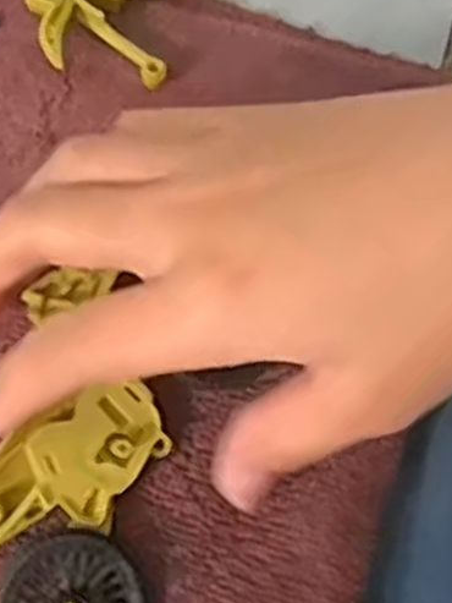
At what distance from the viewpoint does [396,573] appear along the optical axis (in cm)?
42.2

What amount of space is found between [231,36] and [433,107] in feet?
0.313

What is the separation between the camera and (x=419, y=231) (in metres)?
0.191

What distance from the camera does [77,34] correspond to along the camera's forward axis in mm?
283

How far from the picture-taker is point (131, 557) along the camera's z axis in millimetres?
252

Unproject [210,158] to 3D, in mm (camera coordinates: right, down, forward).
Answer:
(-4, -33, 215)

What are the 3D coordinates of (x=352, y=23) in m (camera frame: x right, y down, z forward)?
(0.040, -0.088, 0.293)

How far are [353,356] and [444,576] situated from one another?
25.1cm

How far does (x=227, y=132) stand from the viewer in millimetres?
222

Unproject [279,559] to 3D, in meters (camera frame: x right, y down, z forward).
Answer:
(0.013, 0.067, 0.254)

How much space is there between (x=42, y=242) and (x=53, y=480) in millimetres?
67

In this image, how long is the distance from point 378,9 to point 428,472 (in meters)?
0.228

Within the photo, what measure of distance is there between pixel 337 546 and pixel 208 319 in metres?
0.091

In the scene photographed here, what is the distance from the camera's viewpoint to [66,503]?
245mm

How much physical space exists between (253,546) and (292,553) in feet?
0.034

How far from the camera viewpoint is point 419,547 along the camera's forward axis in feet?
1.398

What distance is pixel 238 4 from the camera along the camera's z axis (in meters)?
0.292

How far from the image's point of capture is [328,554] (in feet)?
0.843
